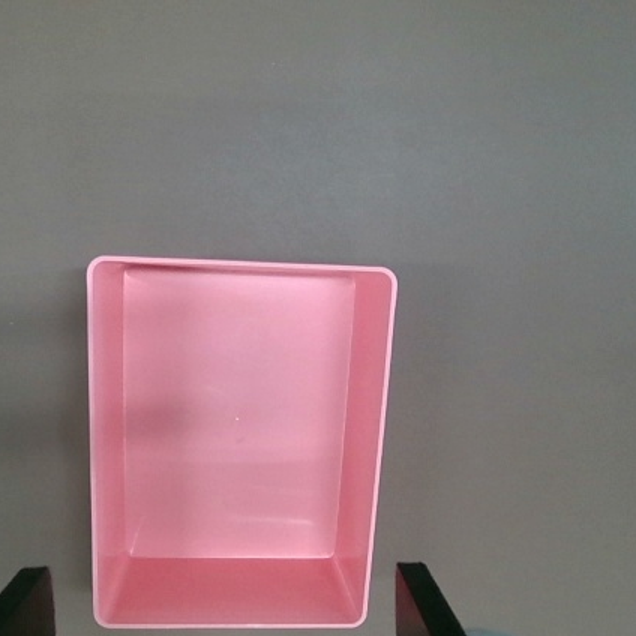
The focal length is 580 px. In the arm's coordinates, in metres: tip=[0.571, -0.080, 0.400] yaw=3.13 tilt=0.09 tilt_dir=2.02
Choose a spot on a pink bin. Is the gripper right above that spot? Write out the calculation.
Pink bin: at (237, 435)
Going straight down, the gripper lands at: (230, 342)
Offset right in the picture ≈ 0.005 m
Offset up in the picture ≈ -0.093 m
Picture right, in the arm's axes = (cos(yaw), sin(yaw)) = (cos(3.13), sin(3.13)) = (-1.000, 0.012)
Picture up, in the arm's axes = (-sin(yaw), cos(yaw)) = (-0.012, -1.000)
Move = offset right × picture right + offset up × picture up = 0.005 × (-1.000, 0.012) + (-0.093) × (-0.012, -1.000) = (-0.004, 0.093) m
New position = tip + move = (0.571, -0.080) + (-0.004, 0.093) = (0.567, 0.013) m
Distance to move = √((-0.004)² + 0.093²) = 0.093 m
Lined up (within 0.02 m)? 0.093 ≥ 0.02, so no
